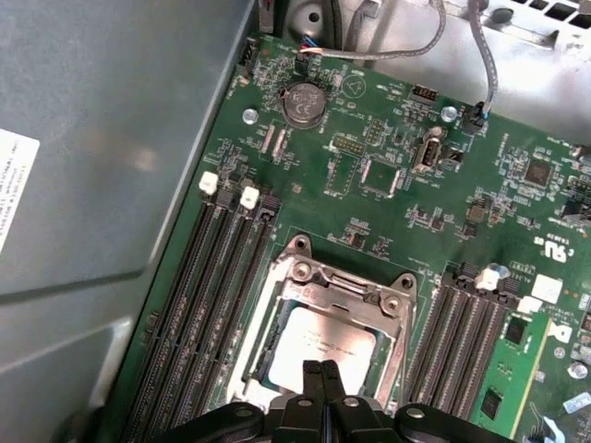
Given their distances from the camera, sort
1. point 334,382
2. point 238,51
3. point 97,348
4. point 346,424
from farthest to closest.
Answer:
point 238,51 > point 97,348 > point 334,382 > point 346,424

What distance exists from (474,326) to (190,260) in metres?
0.141

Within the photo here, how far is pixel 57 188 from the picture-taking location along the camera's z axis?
0.097 metres

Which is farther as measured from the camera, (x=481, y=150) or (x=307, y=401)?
(x=481, y=150)

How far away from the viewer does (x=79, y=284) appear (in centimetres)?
12.4

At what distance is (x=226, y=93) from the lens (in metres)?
0.188

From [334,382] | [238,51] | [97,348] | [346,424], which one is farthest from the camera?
[238,51]

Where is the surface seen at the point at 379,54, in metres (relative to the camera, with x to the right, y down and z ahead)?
(0.045, -0.091, 0.193)

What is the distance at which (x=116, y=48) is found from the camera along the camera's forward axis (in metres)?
0.100

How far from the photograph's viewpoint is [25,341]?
0.347ft

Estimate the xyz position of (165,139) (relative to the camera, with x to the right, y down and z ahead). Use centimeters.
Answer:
(-5.3, -3.5, 14.8)

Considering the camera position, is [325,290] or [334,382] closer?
[334,382]

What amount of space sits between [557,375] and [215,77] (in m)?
0.221

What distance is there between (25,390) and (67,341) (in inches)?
0.78

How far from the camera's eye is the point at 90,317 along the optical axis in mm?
138

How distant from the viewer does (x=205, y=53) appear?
15.5 cm

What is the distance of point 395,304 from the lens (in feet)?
0.574

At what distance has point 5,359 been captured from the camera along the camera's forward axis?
0.101m

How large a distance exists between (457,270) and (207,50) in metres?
0.149

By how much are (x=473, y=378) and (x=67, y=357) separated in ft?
0.589

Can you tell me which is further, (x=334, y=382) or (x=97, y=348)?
(x=97, y=348)

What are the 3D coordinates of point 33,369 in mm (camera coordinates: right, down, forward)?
(-89, 49, 123)
